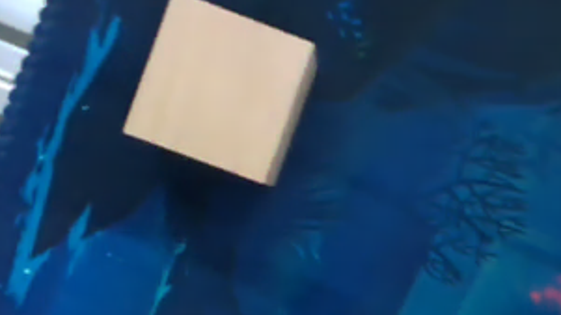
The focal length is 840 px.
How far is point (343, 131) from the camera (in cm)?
40.0
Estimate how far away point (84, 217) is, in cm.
39.4
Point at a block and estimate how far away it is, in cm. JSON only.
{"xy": [232, 69], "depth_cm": 33.8}
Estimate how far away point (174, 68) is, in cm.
33.7
